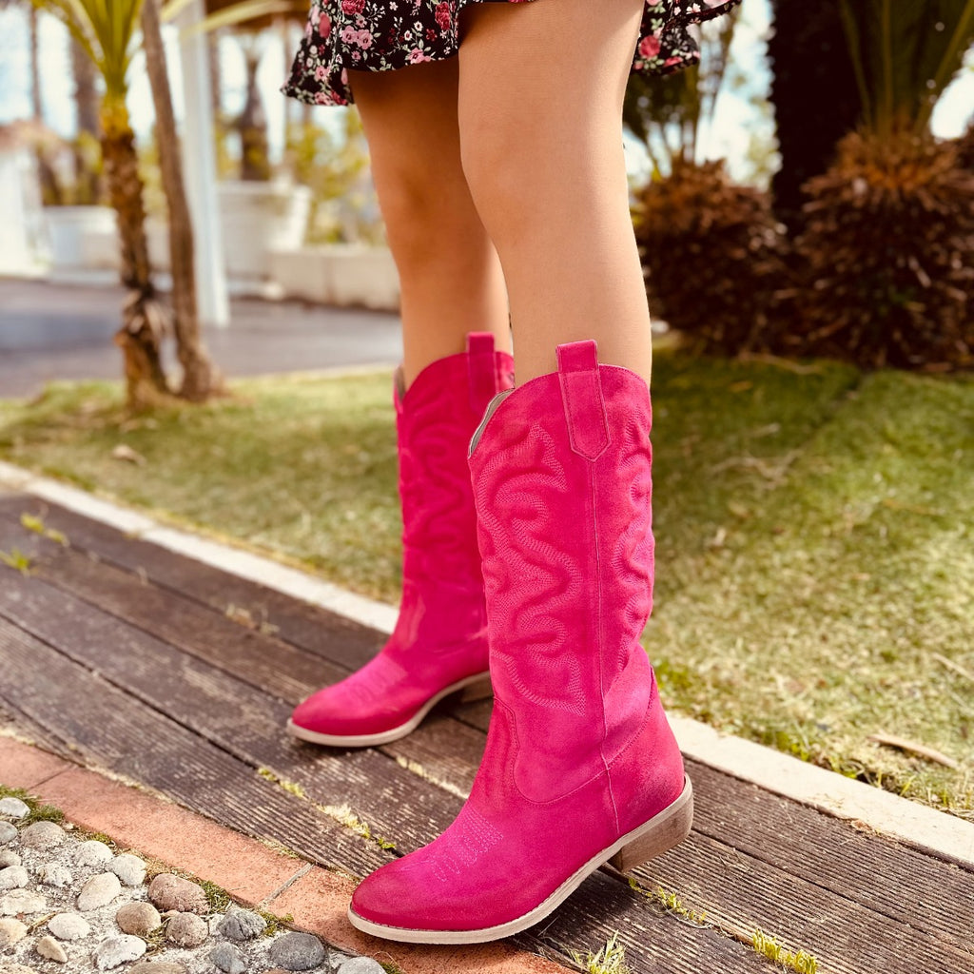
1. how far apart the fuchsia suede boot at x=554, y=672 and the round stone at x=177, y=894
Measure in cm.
around 34.5 cm
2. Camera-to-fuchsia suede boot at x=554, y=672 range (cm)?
around 110.6 cm
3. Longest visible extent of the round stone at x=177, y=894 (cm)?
around 5.0 cm
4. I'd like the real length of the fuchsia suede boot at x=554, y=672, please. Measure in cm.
around 46.2 cm
